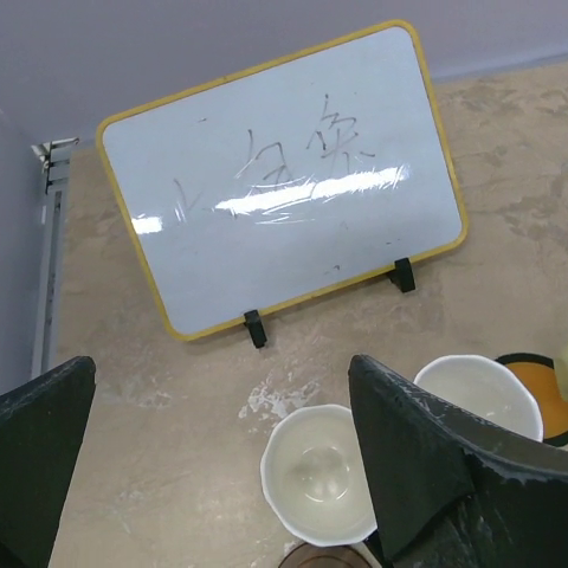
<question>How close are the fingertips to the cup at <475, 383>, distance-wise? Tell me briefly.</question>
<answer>The distance from the fingertips to the cup at <475, 383> is 24.5 cm.</answer>
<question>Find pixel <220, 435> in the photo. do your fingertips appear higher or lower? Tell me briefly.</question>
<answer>The fingertips are higher in the photo.</answer>
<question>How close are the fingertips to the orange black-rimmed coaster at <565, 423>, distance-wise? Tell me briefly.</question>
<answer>The distance from the fingertips to the orange black-rimmed coaster at <565, 423> is 37.2 cm.</answer>
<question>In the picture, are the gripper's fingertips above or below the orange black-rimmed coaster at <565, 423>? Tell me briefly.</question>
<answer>In the picture, the gripper's fingertips are above the orange black-rimmed coaster at <565, 423>.</answer>
